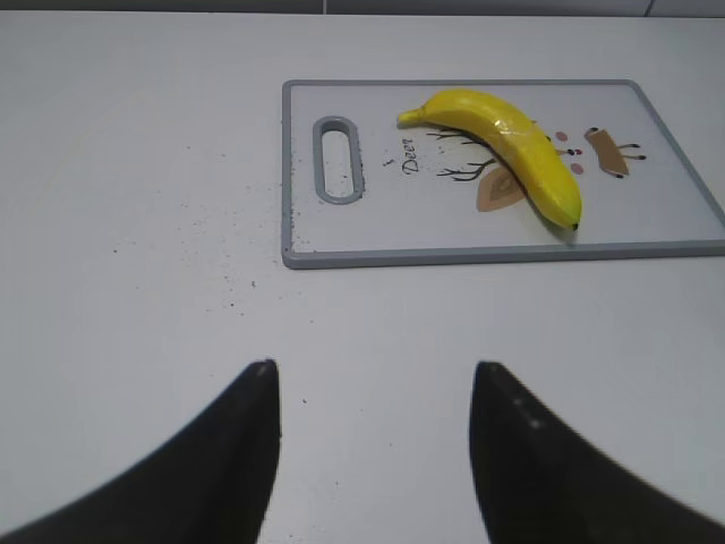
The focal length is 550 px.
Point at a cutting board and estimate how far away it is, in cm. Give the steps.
Pixel: (680, 170)
Edge pixels: (283, 174), (698, 174)
Size in pixels = 698 - 283 = 415 px
Actual size: about 35.4 cm
Distance from the camera = focal length * actual size / size in pixels = 550 * 35.4 / 415 = 46.9 cm
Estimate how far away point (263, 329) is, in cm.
37.8
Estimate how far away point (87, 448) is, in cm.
32.6
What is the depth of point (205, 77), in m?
0.56
